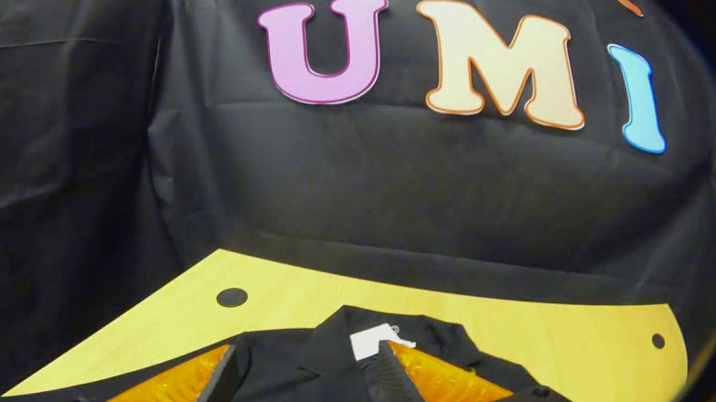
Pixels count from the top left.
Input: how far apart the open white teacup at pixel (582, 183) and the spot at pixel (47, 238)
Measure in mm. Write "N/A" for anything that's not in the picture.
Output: N/A
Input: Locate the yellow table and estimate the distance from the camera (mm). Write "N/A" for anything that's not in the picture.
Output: (545, 342), 345 mm
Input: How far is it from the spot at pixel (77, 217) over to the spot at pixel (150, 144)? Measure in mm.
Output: 325 mm.
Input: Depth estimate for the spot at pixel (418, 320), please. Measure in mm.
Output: 386 mm.
